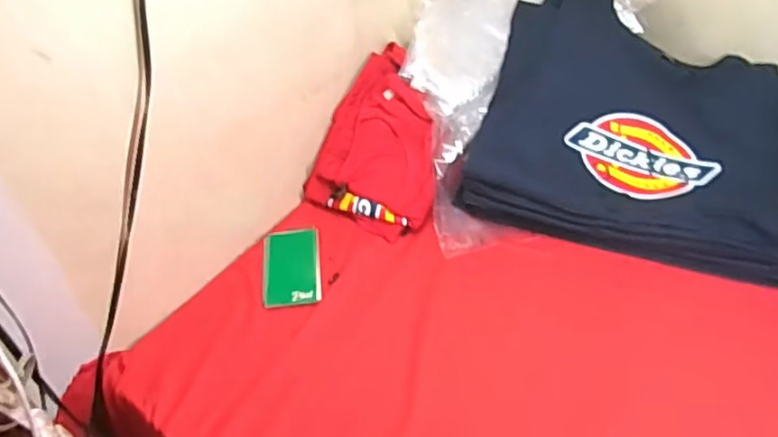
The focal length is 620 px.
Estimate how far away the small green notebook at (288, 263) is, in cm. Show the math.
Endpoints: (293, 229), (293, 306)
True size ≈ 11.6 cm
Size in the image = 306 - 229 = 77 px
Depth = focal length * true size / size in the image = 620 * 11.6 / 77 = 93.4 cm
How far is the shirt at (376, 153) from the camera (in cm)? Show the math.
Endpoints: (390, 42), (390, 241)
True size ≈ 32.3 cm
Size in the image = 241 - 42 = 199 px
Depth = focal length * true size / size in the image = 620 * 32.3 / 199 = 100.6 cm
